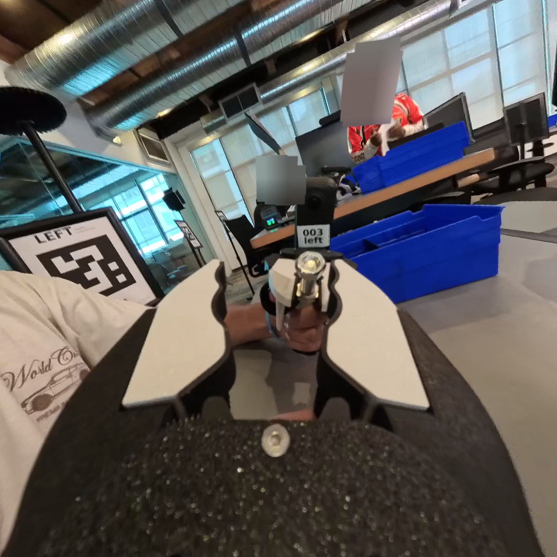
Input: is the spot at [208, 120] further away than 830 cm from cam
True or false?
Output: False
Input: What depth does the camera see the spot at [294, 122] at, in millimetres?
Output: 4525 mm
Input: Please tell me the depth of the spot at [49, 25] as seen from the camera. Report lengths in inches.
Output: 90.9 in
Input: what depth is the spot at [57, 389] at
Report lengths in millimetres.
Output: 321 mm
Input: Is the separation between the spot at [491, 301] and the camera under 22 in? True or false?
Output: True
